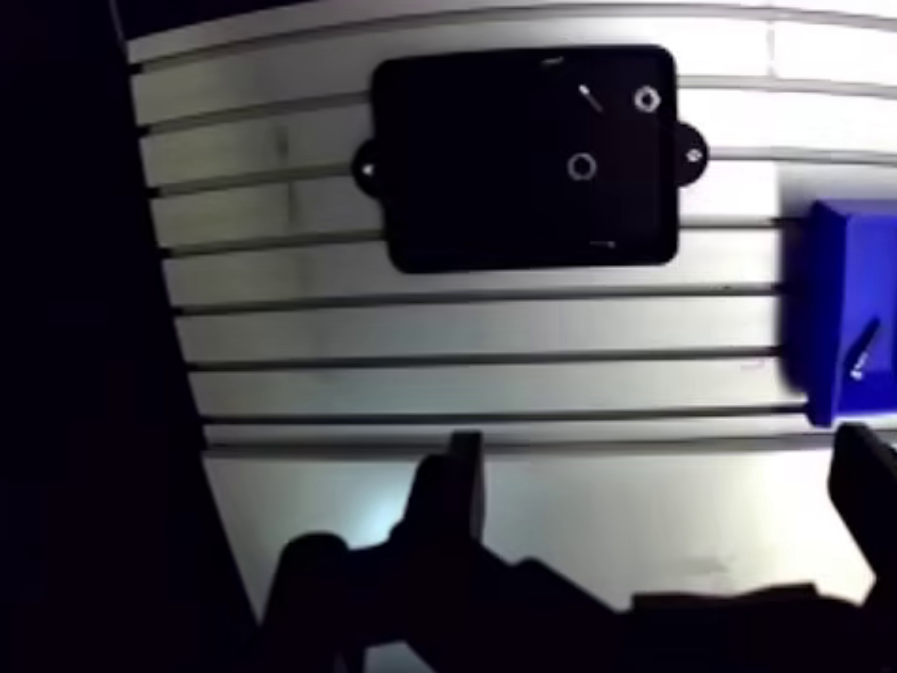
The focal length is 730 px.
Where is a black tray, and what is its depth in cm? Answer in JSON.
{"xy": [473, 168], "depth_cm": 48.0}
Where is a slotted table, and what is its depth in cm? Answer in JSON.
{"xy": [492, 330], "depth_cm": 53.2}
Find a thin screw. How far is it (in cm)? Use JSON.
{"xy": [590, 89], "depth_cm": 45.4}
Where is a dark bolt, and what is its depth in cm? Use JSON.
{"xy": [862, 349], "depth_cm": 51.6}
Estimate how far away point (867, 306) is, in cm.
50.6
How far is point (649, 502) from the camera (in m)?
0.58
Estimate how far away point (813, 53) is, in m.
0.44
